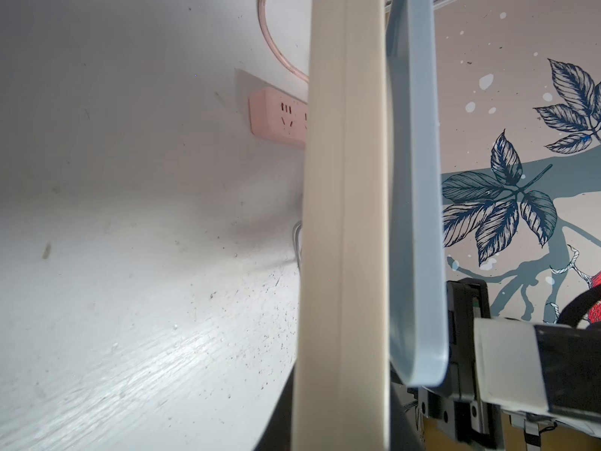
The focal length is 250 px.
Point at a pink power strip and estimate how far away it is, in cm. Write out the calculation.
Location: (279, 115)
Endpoints: (272, 140), (283, 93)
Size in the image = sqrt((283 - 272)^2 + (140 - 93)^2) = 48 px
Actual size ≈ 5.0 cm
Distance from the camera = focal length * actual size / size in the image = 250 * 5.0 / 48 = 26.0 cm
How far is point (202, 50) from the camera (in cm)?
22.5
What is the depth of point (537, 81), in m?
0.586
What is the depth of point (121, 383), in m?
0.166
